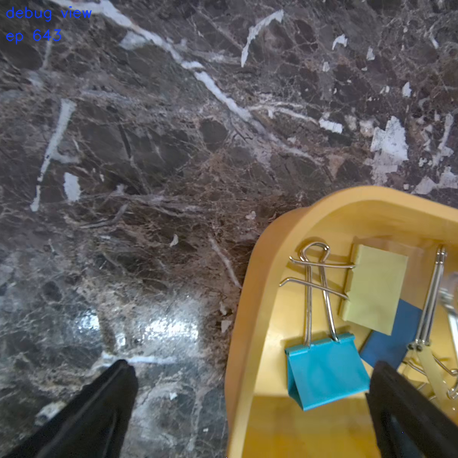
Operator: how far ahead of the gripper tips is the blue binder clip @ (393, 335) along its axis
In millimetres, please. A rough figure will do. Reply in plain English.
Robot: The forward offset of the blue binder clip @ (393, 335) from the gripper's fingertips along the gripper's pointing direction is 67 millimeters.
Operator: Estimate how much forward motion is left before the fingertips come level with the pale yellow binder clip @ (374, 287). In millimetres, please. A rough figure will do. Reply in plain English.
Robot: Along the gripper's pointing direction, the pale yellow binder clip @ (374, 287) lies ahead of the fingertips by 74 millimeters.
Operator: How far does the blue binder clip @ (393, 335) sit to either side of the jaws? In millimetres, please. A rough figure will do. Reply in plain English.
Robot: The sideways correction needed to align the end effector with the blue binder clip @ (393, 335) is 100 millimeters right.
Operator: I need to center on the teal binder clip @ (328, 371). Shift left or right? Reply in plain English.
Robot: In this image, the teal binder clip @ (328, 371) sits on the gripper's right.
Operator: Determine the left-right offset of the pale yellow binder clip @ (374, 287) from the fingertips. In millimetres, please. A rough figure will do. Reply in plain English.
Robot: The lateral offset of the pale yellow binder clip @ (374, 287) from the gripper fingertips is 82 millimeters right.
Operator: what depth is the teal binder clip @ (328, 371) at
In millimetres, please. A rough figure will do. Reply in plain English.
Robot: Looking through the camera, the teal binder clip @ (328, 371) is about 165 millimeters away.
